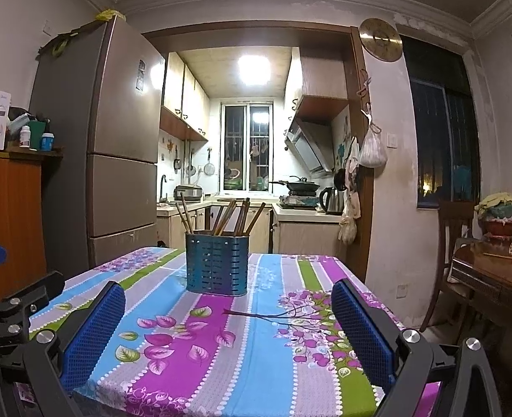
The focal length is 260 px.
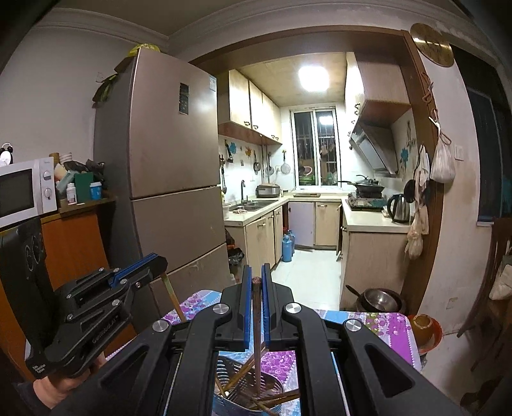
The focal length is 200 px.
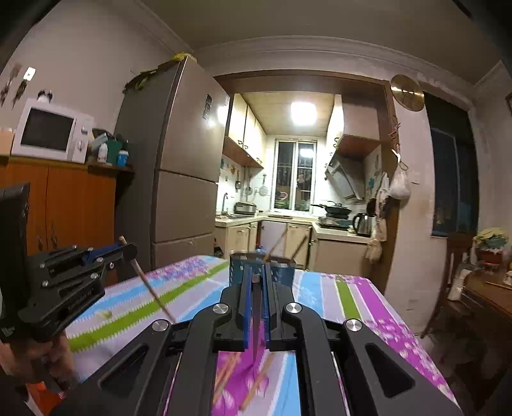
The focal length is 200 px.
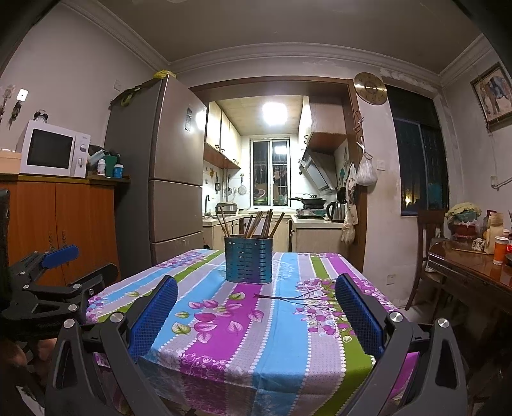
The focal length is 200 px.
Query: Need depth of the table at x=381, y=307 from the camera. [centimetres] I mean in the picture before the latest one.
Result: 43.7
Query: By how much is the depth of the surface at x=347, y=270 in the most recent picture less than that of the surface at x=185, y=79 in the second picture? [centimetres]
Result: 11.3
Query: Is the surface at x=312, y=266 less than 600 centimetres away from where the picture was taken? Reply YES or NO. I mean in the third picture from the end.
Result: YES.
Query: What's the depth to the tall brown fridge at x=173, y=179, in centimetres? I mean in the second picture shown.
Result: 80.7
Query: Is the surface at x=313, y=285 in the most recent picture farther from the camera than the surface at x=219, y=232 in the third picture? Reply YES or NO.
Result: NO.
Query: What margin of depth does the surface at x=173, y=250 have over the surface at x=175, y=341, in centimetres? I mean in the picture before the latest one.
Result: 90.9
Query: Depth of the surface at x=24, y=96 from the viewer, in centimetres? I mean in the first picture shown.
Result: 89.0
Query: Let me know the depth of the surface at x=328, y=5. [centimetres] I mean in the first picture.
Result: 141.3
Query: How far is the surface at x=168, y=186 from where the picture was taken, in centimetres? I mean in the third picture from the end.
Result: 78.5
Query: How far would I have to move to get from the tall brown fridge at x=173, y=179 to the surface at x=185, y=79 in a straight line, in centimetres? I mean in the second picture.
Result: 52.9
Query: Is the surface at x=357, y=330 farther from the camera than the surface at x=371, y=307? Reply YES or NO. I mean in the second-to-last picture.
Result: NO.
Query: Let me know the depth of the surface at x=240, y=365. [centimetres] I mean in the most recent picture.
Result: 22.9
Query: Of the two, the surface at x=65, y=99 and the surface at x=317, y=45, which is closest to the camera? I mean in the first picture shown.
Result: surface at x=65, y=99
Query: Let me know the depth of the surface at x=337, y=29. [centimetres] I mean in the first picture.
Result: 141.8
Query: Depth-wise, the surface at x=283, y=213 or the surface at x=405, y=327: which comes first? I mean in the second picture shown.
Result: surface at x=405, y=327
